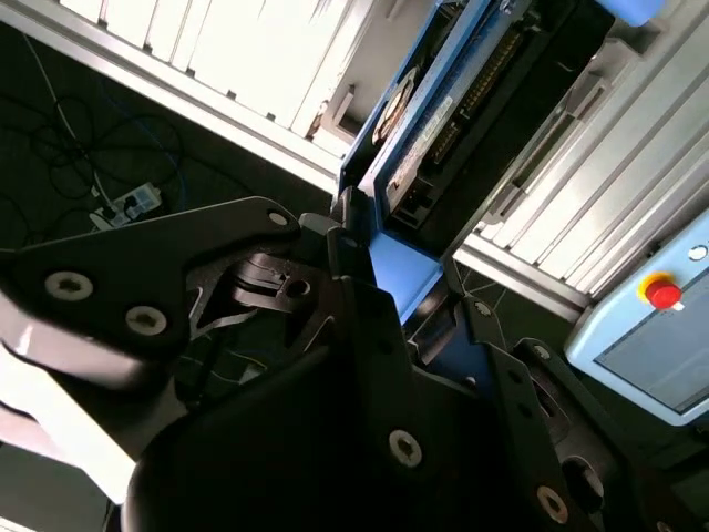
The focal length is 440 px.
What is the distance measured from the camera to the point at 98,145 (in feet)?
4.124

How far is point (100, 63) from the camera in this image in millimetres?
385

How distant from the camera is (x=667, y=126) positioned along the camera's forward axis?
407 mm

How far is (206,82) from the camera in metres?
0.394

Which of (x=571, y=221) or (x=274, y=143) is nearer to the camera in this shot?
(x=274, y=143)

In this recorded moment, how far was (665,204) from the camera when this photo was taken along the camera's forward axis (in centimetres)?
44.3

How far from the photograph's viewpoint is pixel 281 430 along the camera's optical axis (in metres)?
0.067

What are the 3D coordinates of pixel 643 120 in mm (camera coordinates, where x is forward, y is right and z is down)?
(404, 270, -134)

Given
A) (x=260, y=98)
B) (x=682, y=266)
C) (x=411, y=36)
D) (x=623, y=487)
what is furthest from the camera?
(x=682, y=266)

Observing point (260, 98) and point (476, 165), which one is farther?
point (260, 98)

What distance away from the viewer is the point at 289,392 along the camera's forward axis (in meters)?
0.074

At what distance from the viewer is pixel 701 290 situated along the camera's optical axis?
0.453 meters

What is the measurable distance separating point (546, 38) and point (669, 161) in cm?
40.4

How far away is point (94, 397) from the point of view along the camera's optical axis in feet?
0.211

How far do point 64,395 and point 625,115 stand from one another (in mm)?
476

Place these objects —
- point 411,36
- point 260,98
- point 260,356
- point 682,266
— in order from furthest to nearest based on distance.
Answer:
point 260,356, point 682,266, point 260,98, point 411,36

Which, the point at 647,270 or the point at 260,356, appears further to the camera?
the point at 260,356

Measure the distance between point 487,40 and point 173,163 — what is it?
4.299 ft

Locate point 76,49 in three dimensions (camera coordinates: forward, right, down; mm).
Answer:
(378, -241, -187)

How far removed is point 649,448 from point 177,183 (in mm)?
2130

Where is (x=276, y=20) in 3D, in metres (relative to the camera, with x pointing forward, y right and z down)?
(0.368, -0.065, -0.206)

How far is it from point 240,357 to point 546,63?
1.613 m

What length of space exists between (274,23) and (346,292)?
35.3cm
